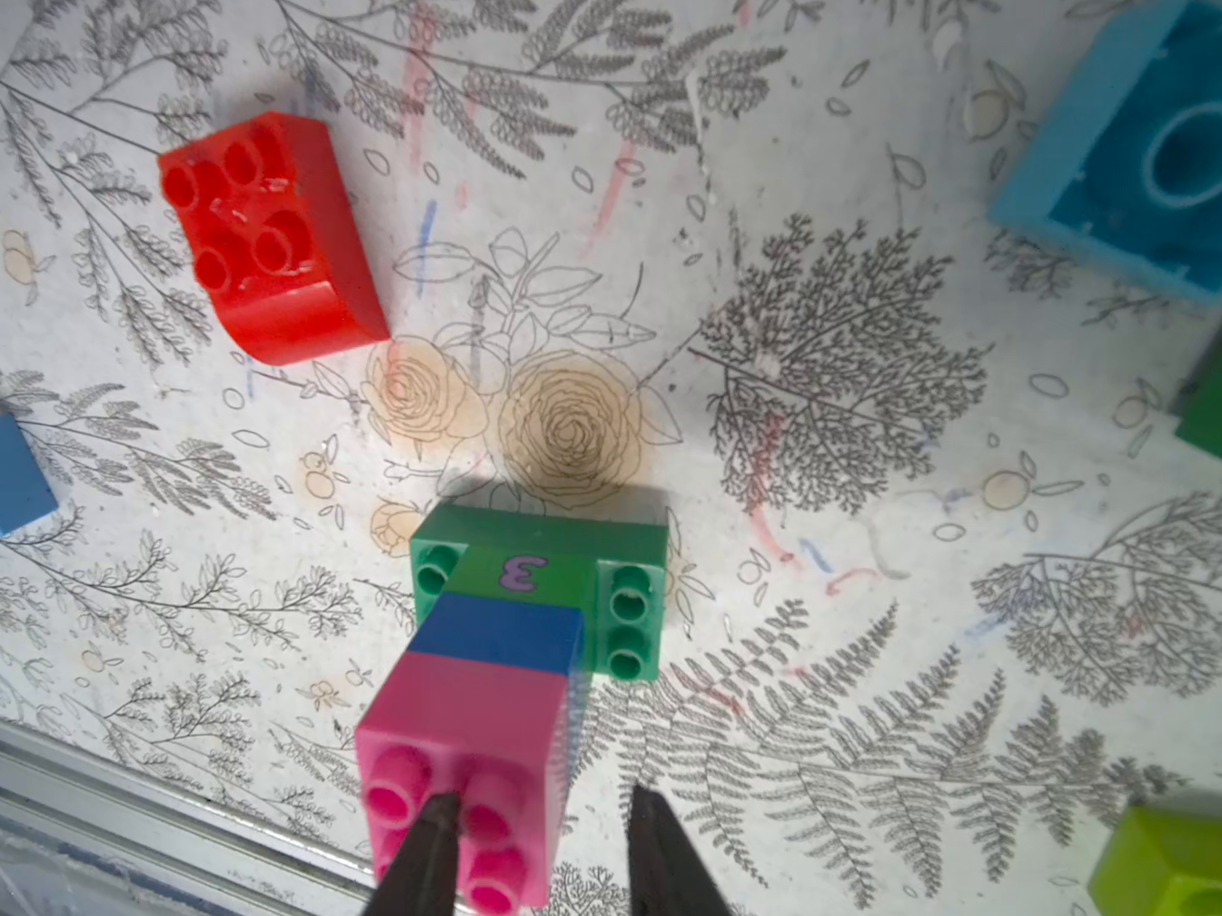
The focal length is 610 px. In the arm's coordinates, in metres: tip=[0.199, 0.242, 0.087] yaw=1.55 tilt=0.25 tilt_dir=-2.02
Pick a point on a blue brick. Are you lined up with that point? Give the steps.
Blue brick: at (494, 634)
Where the gripper would land: (545, 825)
Offset right in the image ≈ -0.016 m
Offset up in the image ≈ 0.013 m
Image right, in the arm's axes = (cos(yaw), sin(yaw)) = (cos(1.55), sin(1.55)) = (0.021, 1.000)
Image up, in the arm's axes = (-sin(yaw), cos(yaw)) = (-1.000, 0.021)
Move = offset right × image right + offset up × image up = -0.016 × (0.021, 1.000) + 0.013 × (-1.000, 0.021) = (-0.013, -0.016) m
New position = tip + move = (0.199, 0.242) + (-0.013, -0.016) = (0.186, 0.226) m
Distance to move = √((-0.013)² + (-0.016)²) = 0.021 m
Lined up (within 0.02 m)? 0.021 ≥ 0.02, so no
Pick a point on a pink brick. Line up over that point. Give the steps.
Pink brick: at (462, 734)
Where the gripper would land: (545, 825)
Offset right in the image ≈ -0.014 m
Offset up in the image ≈ 0.012 m
Image right, in the arm's axes = (cos(yaw), sin(yaw)) = (cos(1.55), sin(1.55)) = (0.021, 1.000)
Image up, in the arm's axes = (-sin(yaw), cos(yaw)) = (-1.000, 0.021)
Move = offset right × image right + offset up × image up = -0.014 × (0.021, 1.000) + 0.012 × (-1.000, 0.021) = (-0.012, -0.014) m
New position = tip + move = (0.199, 0.242) + (-0.012, -0.014) = (0.187, 0.228) m
Distance to move = √((-0.012)² + (-0.014)²) = 0.018 m
Lined up to begin with (within 0.02 m)? 0.018 < 0.02, so yes
